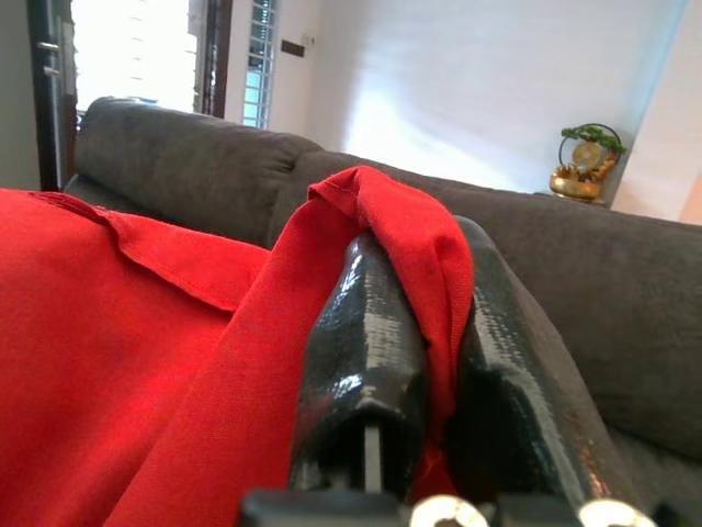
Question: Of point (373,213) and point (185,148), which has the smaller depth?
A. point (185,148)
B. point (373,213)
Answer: B

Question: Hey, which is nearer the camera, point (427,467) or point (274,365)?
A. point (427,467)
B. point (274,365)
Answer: A

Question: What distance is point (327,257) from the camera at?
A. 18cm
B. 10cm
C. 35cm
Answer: B

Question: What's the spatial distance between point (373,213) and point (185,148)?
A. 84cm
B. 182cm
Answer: A

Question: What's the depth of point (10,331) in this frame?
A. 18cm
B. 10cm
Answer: B

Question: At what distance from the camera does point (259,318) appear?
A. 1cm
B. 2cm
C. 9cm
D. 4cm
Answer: C

